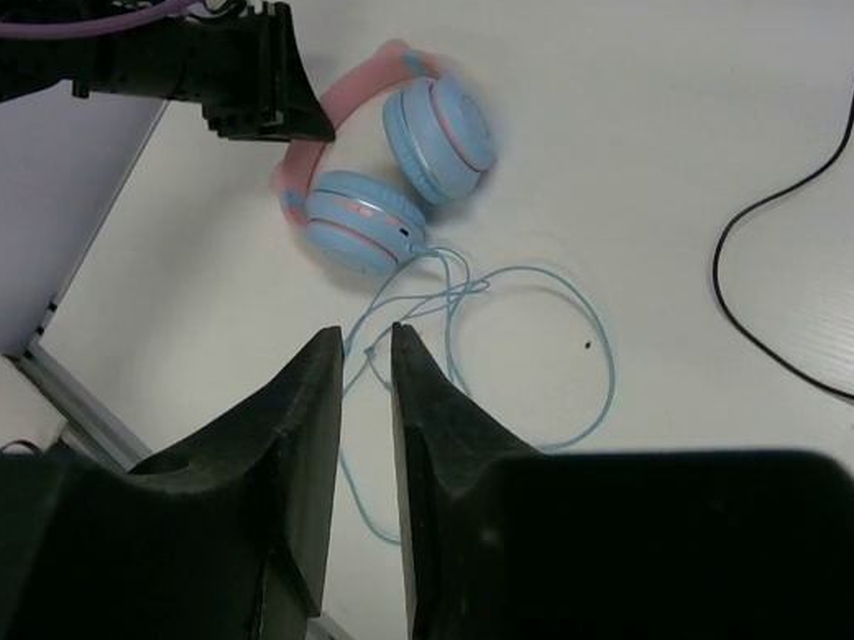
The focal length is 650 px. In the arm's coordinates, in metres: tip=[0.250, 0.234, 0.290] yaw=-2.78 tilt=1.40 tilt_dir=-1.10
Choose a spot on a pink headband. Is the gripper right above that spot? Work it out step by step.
Pink headband: at (394, 63)
Spot straight below the gripper: (637, 487)
Offset right in the picture ≈ -0.126 m
Offset up in the picture ≈ 0.347 m
Picture right, in the arm's axes = (cos(yaw), sin(yaw)) = (cos(-2.78), sin(-2.78)) = (-0.935, -0.354)
Picture up, in the arm's axes = (-sin(yaw), cos(yaw)) = (0.354, -0.935)
Move = offset right × picture right + offset up × picture up = -0.126 × (-0.935, -0.354) + 0.347 × (0.354, -0.935) = (0.241, -0.280) m
Goal = tip + move = (0.250, 0.234) + (0.241, -0.280) = (0.491, -0.046) m
Length of the move = √(0.241² + (-0.280)²) = 0.369 m
Lined up (within 0.02 m)? 0.369 ≥ 0.02, so no
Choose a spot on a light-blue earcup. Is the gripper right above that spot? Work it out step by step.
Light-blue earcup: at (365, 225)
Spot straight below the gripper: (637, 487)
Offset right in the picture ≈ -0.130 m
Offset up in the picture ≈ 0.171 m
Picture right, in the arm's axes = (cos(yaw), sin(yaw)) = (cos(-2.78), sin(-2.78)) = (-0.935, -0.354)
Picture up, in the arm's axes = (-sin(yaw), cos(yaw)) = (0.354, -0.935)
Move = offset right × picture right + offset up × picture up = -0.130 × (-0.935, -0.354) + 0.171 × (0.354, -0.935) = (0.182, -0.114) m
Goal = tip + move = (0.250, 0.234) + (0.182, -0.114) = (0.432, 0.120) m
Length of the move = √(0.182² + (-0.114)²) = 0.215 m
Lined up (within 0.02 m)? 0.215 ≥ 0.02, so no
